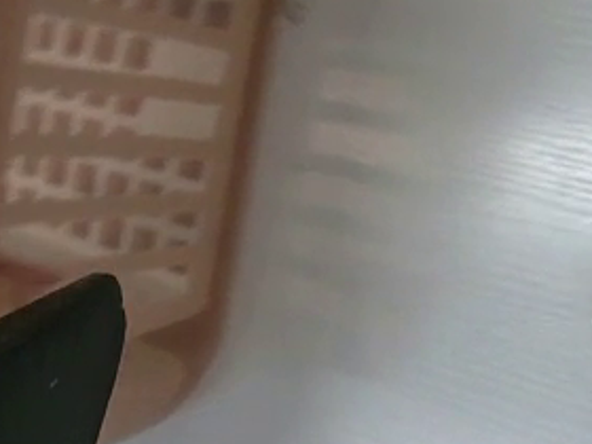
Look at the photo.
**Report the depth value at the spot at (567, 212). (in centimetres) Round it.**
The spot at (567, 212) sits about 29 cm away.

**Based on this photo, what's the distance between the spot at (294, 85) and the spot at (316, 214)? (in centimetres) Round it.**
Somewhere around 6 cm.

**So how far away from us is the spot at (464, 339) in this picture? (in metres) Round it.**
About 0.32 m from the camera.

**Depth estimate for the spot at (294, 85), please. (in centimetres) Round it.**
I'd say 36 cm.

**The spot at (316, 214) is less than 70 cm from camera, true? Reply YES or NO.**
YES

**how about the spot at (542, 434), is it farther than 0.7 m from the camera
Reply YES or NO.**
NO

